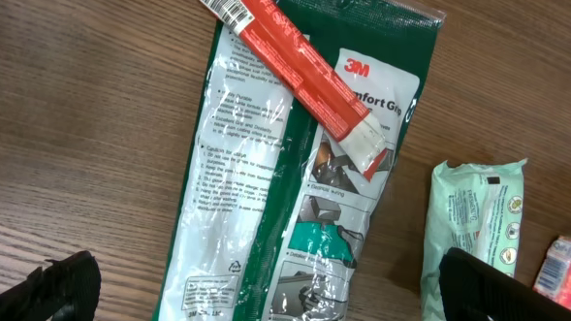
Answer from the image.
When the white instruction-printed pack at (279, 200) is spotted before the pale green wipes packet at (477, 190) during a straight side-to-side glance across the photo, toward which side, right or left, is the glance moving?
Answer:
right
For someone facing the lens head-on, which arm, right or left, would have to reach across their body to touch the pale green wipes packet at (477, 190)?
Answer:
right
